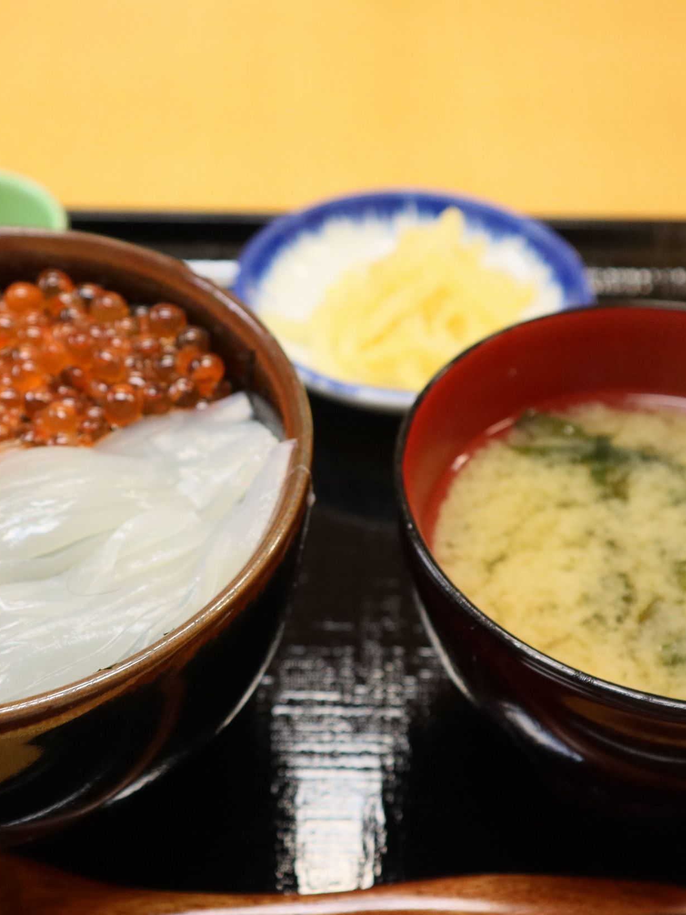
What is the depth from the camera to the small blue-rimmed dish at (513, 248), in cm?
39.9
